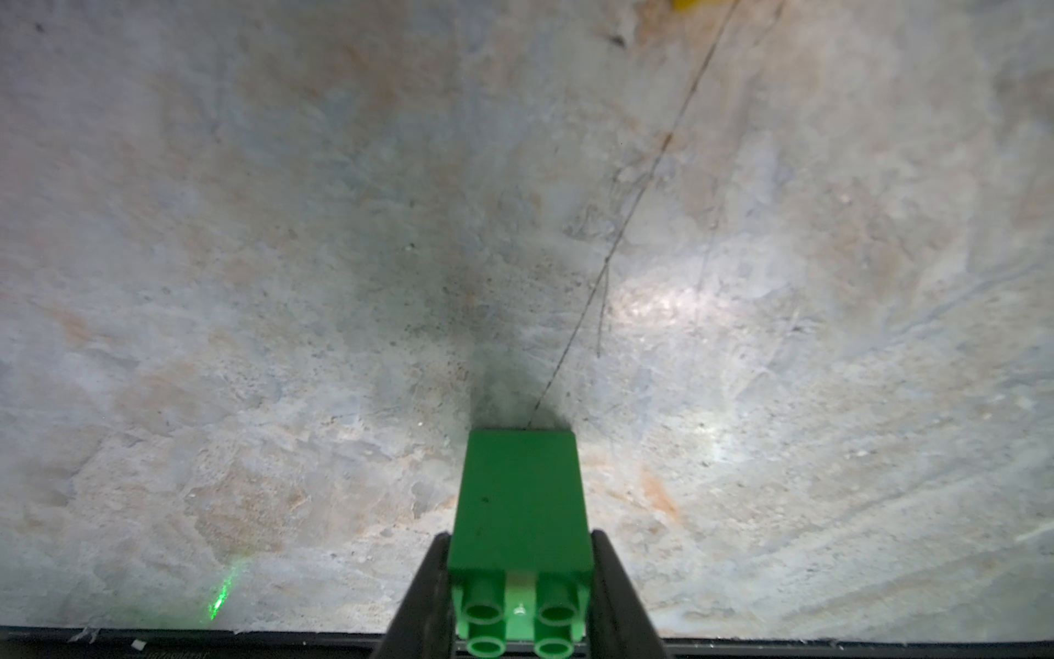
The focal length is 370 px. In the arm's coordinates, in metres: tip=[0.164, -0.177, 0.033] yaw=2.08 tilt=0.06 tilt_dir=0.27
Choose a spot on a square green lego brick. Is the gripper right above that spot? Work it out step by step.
Square green lego brick: at (521, 502)
Where the gripper would land: (520, 546)
Gap right in the picture ≈ 0.001 m
Gap up in the picture ≈ 0.011 m
Picture right, in the arm's axes = (cos(yaw), sin(yaw)) = (cos(2.08), sin(2.08)) = (-0.487, 0.873)
Picture up, in the arm's axes = (-sin(yaw), cos(yaw)) = (-0.873, -0.487)
Move = gap right * picture right + gap up * picture up = 0.001 * (-0.487, 0.873) + 0.011 * (-0.873, -0.487) = (-0.010, -0.004) m
Target = tip + move = (0.164, -0.177) + (-0.010, -0.004) = (0.154, -0.181) m
Distance to move = sqrt((-0.010)^2 + (-0.004)^2) = 0.011 m
Lined up (within 0.02 m)? 0.011 < 0.02, so yes
